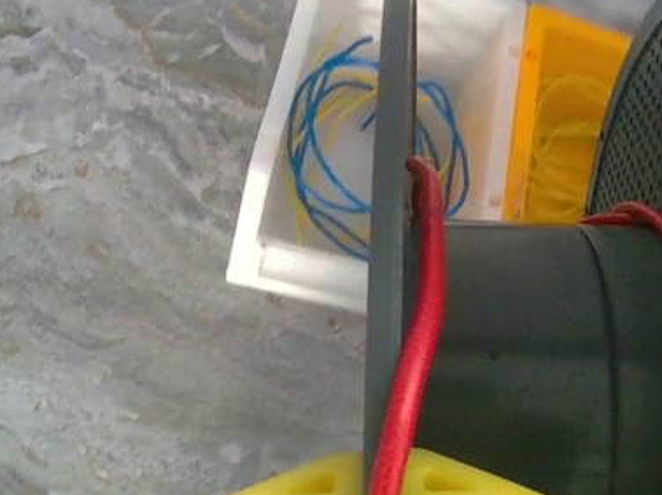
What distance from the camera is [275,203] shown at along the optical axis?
348 mm

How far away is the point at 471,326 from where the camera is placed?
0.403 feet

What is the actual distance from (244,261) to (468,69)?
0.181 metres

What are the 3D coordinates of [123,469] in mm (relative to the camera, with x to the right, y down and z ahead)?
(-100, 108, 340)

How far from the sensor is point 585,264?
0.423 feet

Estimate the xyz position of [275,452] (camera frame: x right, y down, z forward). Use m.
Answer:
(-0.028, 0.104, 0.355)

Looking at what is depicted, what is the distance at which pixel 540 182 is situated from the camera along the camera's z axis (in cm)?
41.9

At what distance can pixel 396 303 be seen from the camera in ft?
0.234

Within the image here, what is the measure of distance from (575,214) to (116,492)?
0.992ft

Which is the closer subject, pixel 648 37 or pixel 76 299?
pixel 648 37

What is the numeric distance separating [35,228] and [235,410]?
142 millimetres

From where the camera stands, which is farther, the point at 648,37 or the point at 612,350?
the point at 648,37

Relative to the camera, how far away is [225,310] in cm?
37.2

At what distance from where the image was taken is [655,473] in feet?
0.397

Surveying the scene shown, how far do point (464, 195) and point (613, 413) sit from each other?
0.244 m

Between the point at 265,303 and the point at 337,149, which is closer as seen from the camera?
the point at 265,303

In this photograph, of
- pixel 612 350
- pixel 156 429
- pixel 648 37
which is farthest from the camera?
pixel 156 429

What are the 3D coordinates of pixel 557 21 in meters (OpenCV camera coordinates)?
(0.126, -0.125, 0.371)

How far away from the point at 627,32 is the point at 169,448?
416 mm

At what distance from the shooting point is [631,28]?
1.599ft

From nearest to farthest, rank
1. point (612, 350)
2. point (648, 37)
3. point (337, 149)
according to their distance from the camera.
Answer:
point (612, 350), point (648, 37), point (337, 149)

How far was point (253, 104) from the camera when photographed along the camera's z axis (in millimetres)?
410

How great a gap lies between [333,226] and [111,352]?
13.2 centimetres
